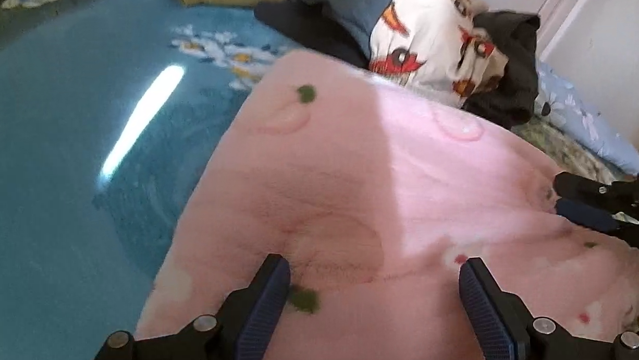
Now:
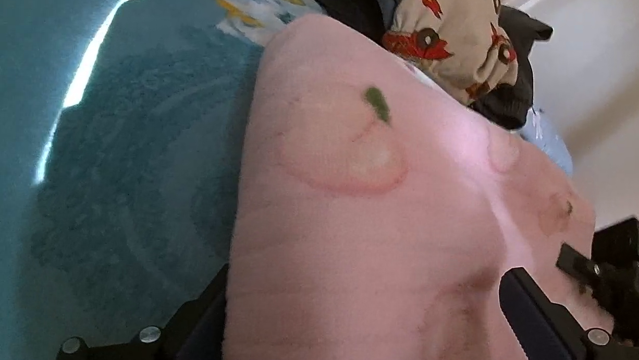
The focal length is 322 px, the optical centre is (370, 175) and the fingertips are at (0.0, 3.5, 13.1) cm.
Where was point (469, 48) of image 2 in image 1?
[438, 52]
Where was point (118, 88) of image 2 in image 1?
[155, 126]
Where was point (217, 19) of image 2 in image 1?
[229, 80]
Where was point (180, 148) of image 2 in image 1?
[192, 155]
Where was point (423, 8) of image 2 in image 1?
[391, 32]
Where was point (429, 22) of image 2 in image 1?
[399, 42]
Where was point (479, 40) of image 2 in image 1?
[446, 43]
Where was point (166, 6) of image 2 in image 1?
[189, 77]
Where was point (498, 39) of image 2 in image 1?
[470, 38]
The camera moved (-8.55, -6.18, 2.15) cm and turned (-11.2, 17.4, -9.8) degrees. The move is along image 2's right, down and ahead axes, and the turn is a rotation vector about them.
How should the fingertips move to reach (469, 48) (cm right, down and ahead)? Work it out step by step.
In image 1: (438, 52)
Lens distortion: significant, but it mostly cancels in the depth
Without the rotation = (438, 52) rotated by (11.2, -17.4, 9.8) degrees = (368, -16)
Shift in x = 368 − 469 = -101 px
Pixels from centre = 368 − 370 = -2 px
Depth = (focal length × move right − pixels from centre × move ahead) ÷ shift = (322 × (-8.55) − (-2) × 2.15) ÷ (-101) = (-2753.1 − (-4.3)) ÷ (-101) = -2748.8 ÷ (-101) = 27.2 cm
Right of the camera ≈ 9.2 cm
Down from the camera ≈ -11.8 cm
Offset = (right, down, depth) − fingertips = (9.2, -11.8, 27.2) − (0.0, 3.5, 13.1) = (9.2, -15.3, 14.1) cm
Would the fingertips close on that exact spot? no
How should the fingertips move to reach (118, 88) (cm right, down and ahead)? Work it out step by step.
In image 1: (155, 126)
Lens distortion: too large to triangulate
Estimated depth ≈ 11.2 cm
Right of the camera ≈ -11.8 cm
Down from the camera ≈ -4.1 cm
Offset = (right, down, depth) − fingertips = (-11.8, -4.1, 11.2) − (0.0, 3.5, 13.1) = (-11.8, -7.6, -1.9) cm
Would the fingertips close on that exact spot? no
